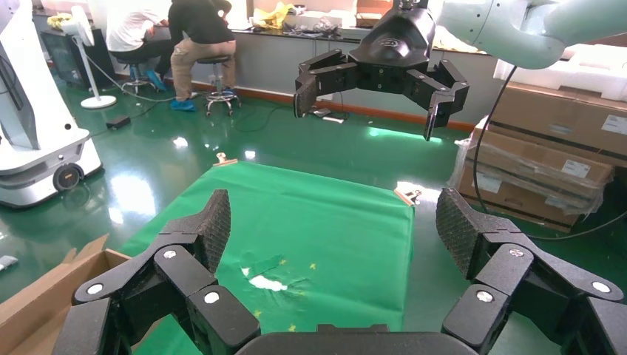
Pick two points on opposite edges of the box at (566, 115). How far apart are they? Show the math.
Real size ≈ 29.2 cm
Edge pixels: (557, 149), (574, 89)
Apparent size = √((574 − 557)² + (149 − 89)²) = 62 px
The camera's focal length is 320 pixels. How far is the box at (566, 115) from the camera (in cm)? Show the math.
Distance = focal length × real size / apparent size = 320 × 29.2 / 62 = 150.7 cm
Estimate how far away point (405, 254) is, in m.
0.680
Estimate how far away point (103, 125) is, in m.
3.036
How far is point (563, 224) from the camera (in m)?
1.734
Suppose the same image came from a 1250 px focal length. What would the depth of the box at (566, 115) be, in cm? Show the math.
Distance = focal length × real size / apparent size = 1250 × 29.2 / 62 = 588.7 cm
